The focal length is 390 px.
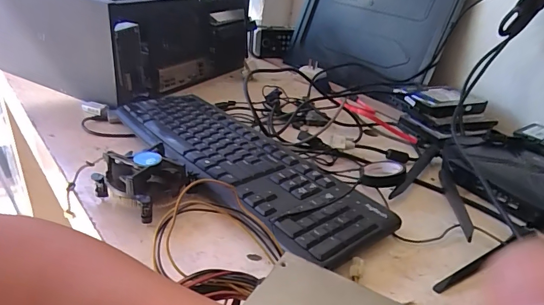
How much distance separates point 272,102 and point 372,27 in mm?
283

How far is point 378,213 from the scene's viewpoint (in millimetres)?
446

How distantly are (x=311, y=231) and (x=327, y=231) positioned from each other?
1.8 centimetres

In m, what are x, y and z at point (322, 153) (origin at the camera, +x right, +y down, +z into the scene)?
(0.074, 0.002, 0.589)

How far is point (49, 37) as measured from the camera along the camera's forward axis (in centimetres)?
62.5

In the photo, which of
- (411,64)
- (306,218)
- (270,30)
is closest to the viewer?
(306,218)

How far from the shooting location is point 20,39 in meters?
0.646

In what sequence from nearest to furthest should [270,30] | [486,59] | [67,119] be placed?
[67,119]
[486,59]
[270,30]

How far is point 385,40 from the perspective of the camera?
0.831 m

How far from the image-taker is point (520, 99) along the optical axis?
2.311 feet

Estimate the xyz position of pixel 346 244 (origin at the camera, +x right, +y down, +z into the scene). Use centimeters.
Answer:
(7.4, 9.1, 38.7)

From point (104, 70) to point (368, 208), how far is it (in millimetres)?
454

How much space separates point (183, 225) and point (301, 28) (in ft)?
2.229

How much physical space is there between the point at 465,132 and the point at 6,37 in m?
0.803

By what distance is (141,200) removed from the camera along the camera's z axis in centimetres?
39.8

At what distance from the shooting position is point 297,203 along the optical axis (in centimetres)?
43.7

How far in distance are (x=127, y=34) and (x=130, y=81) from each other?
0.234ft

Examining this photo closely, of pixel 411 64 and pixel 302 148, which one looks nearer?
pixel 302 148

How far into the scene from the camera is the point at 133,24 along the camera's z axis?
613 millimetres

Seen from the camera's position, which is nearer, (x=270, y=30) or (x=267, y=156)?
(x=267, y=156)

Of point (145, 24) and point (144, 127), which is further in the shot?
point (145, 24)

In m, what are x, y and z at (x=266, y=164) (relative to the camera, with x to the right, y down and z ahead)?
(-0.007, 0.017, 0.502)

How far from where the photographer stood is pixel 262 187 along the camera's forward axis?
45.8cm
